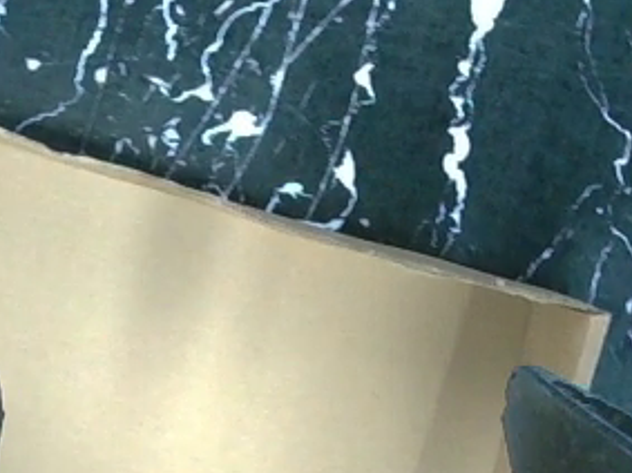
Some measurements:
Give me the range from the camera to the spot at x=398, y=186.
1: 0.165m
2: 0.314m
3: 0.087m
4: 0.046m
2
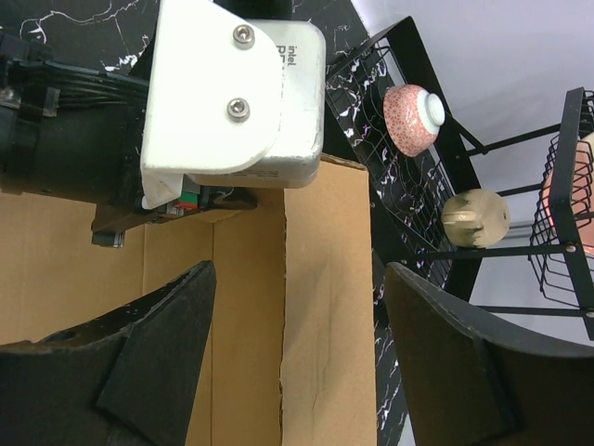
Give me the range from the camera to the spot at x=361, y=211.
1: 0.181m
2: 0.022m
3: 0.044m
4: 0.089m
1
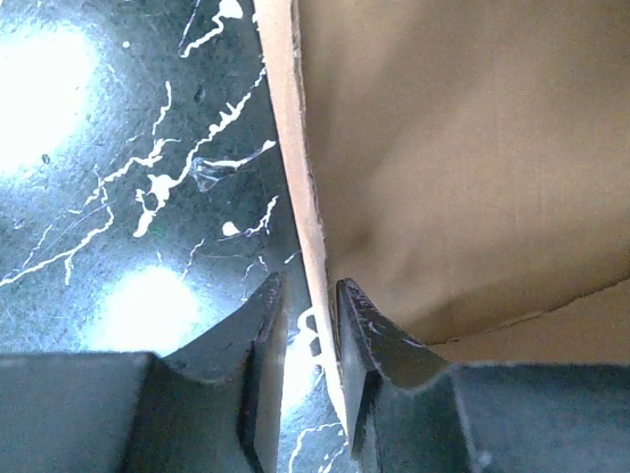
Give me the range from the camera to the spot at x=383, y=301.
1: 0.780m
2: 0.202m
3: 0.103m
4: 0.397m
2
